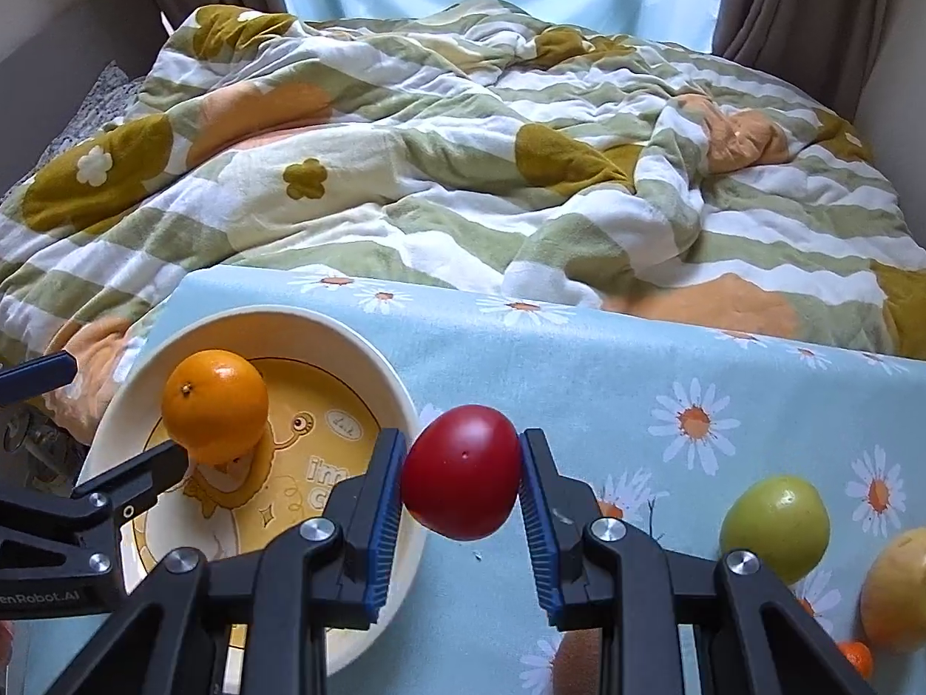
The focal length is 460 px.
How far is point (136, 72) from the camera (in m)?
0.958
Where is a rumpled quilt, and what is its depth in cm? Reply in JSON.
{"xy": [457, 158], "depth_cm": 60.0}
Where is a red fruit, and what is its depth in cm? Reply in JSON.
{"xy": [461, 470], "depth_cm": 9.9}
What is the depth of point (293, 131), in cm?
65.6
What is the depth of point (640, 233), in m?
0.449
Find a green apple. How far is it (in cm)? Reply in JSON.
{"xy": [776, 528], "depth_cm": 14.4}
